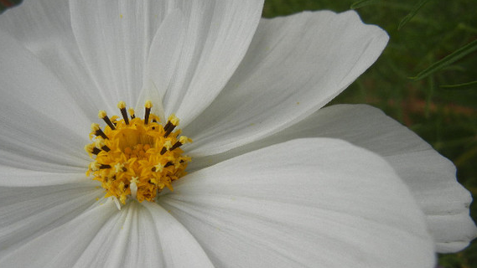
Question: Planning a pinch grasp on the yellow disc floret seen at (136, 154): how wide is it in cm?
Answer: 1.3 centimetres

Question: Estimate how far from the lens the yellow disc floret seen at (136, 154) is. (in cm)
Answer: 11.6 centimetres

